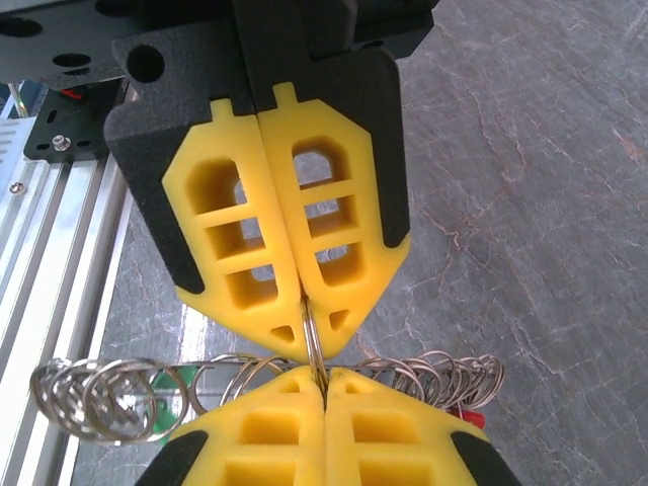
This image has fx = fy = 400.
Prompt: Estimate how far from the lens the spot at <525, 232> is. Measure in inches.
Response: Somewhere near 10.9 inches.

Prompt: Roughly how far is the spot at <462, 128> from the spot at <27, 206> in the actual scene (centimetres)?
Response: approx 35.7 centimetres

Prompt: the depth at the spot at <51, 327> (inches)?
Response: Roughly 10.5 inches.

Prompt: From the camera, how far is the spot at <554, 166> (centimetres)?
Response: Its depth is about 30.2 centimetres.

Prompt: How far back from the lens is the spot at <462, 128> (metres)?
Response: I'd estimate 0.325 metres.

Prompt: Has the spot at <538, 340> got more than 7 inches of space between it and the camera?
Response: Yes.

